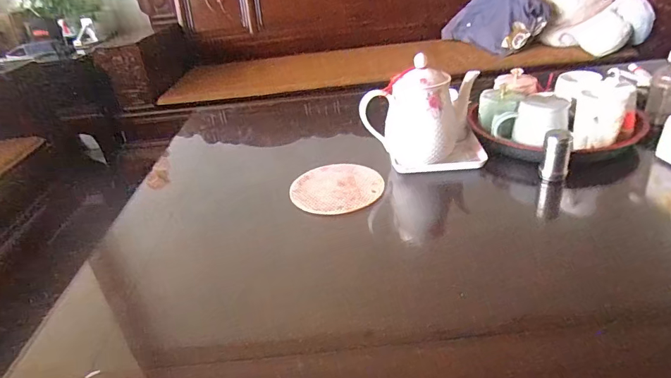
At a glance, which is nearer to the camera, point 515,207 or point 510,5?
point 515,207

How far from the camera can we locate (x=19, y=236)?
1350 mm

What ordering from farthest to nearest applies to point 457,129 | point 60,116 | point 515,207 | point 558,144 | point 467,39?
1. point 467,39
2. point 60,116
3. point 515,207
4. point 457,129
5. point 558,144

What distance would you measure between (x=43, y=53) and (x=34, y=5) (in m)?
0.461

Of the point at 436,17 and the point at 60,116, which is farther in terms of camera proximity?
the point at 436,17

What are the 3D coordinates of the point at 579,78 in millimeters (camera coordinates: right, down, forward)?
(543, -246, 956)

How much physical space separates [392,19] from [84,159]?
151.1cm

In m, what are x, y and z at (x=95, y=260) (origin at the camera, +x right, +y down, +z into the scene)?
(-0.373, 0.111, 0.667)

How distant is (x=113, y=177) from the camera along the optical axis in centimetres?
173.4

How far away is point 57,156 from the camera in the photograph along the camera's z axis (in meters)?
1.600

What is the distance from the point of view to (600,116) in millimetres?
715

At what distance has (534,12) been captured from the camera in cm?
169.2

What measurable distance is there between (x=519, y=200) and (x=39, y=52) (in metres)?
1.870

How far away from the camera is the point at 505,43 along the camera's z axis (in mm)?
1775

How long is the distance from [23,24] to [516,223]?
2.079 meters

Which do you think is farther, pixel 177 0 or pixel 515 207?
pixel 177 0

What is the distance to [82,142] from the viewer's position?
162.6 centimetres

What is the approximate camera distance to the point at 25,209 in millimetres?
1372

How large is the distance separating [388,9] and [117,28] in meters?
1.299

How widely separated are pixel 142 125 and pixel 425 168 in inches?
51.82

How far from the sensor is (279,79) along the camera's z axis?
1808 mm

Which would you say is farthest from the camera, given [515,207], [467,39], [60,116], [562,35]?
[467,39]

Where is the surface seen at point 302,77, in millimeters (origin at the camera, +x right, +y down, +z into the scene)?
(-141, -467, 1803)
